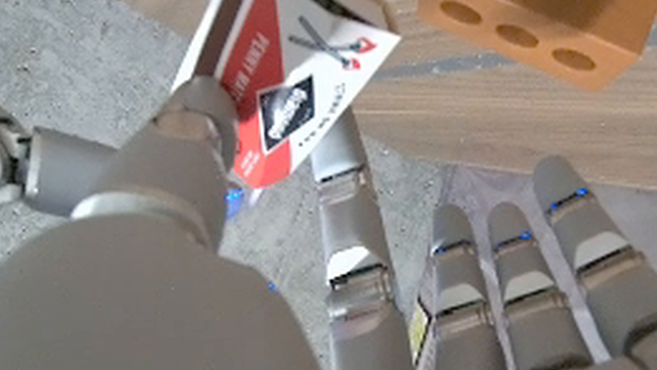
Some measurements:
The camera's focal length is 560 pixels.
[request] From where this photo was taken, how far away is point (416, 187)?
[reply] ~90.5 centimeters
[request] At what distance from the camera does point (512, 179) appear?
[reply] ~71.3 centimeters
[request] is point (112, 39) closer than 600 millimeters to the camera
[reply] no
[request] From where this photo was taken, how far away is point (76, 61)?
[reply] ~74.3 centimeters
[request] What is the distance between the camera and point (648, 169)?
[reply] ~48.3 centimeters
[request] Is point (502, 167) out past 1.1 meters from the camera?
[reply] no
